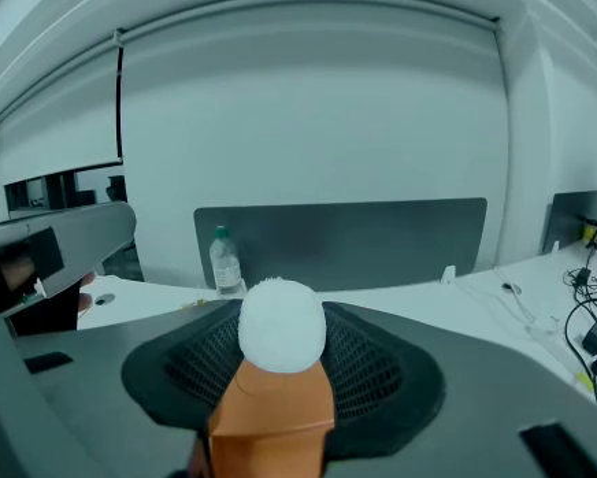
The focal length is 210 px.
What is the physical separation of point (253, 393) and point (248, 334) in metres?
0.24

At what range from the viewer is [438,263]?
1.824 feet

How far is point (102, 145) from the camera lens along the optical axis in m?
0.68

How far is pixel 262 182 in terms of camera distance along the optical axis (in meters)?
0.73

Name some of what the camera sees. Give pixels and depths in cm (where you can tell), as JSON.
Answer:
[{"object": "small orange box", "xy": [270, 438]}, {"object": "white ball", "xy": [282, 326], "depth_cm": 9.7}]

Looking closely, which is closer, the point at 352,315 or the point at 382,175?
the point at 352,315

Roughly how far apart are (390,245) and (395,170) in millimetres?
343

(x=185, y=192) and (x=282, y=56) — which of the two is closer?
(x=282, y=56)

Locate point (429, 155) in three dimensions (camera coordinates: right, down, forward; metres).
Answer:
(0.508, -0.300, 0.687)

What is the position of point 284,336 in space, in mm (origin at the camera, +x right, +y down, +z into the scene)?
(-6, 46, 96)

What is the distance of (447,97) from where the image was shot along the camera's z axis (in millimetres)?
604

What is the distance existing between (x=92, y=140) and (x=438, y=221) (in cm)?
146.7

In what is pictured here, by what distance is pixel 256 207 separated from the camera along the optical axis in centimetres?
48.7

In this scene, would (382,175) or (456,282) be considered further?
(382,175)

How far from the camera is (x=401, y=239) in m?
0.52

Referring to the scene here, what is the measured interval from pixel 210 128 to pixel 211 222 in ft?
1.37

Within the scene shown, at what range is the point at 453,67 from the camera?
0.56 metres

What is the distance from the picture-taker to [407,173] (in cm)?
71.3
